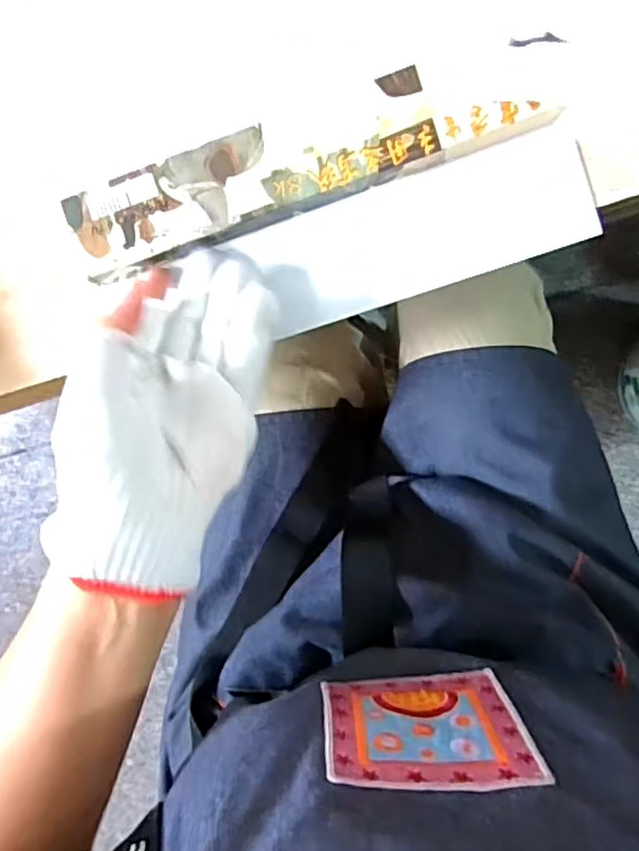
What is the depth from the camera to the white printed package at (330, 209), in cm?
34.0
